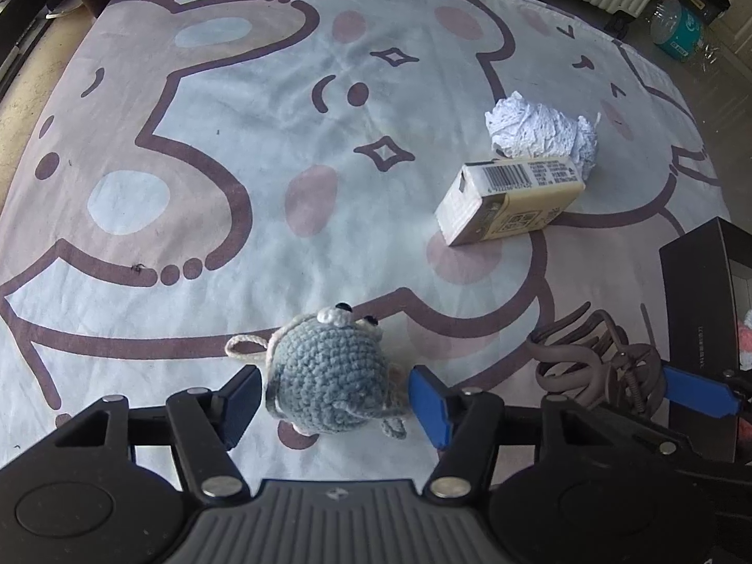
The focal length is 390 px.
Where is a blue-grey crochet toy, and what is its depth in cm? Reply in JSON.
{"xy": [327, 372], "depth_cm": 13.4}
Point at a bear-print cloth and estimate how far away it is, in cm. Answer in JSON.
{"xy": [213, 124], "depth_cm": 23.5}
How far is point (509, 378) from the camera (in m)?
0.20
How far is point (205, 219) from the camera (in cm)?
21.5
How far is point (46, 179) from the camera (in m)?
0.22
